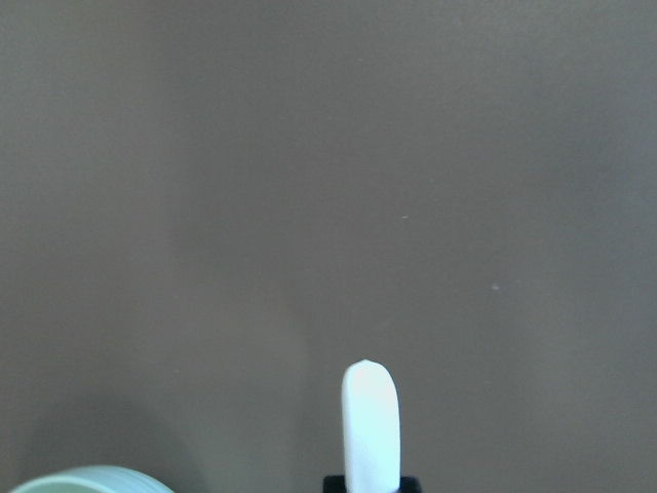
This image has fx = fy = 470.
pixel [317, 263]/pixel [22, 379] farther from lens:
Pixel [22, 379]
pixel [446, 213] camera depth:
24.1 cm
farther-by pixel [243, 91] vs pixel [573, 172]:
4.0 cm
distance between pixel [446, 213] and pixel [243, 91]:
13.1 cm
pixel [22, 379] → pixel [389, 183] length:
26.5 cm
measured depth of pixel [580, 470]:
22.6 cm
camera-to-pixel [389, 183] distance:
24.8 cm
